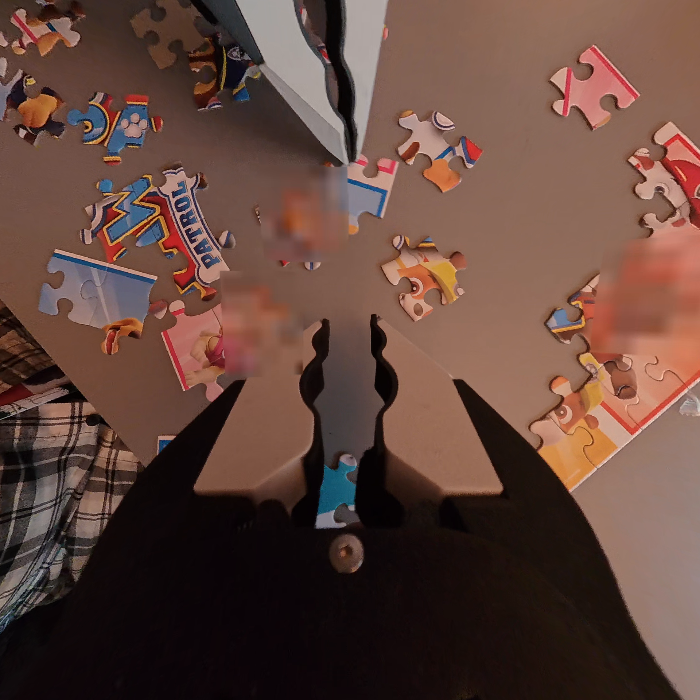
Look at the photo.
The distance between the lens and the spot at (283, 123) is 17.8cm.
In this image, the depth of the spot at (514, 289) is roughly 16.8cm.
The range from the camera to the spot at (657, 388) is 16.2cm.
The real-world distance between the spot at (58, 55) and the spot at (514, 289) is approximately 31.7cm.
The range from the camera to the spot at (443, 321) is 16.9cm.
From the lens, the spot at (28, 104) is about 18.4cm away.
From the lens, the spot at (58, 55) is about 18.5cm away.
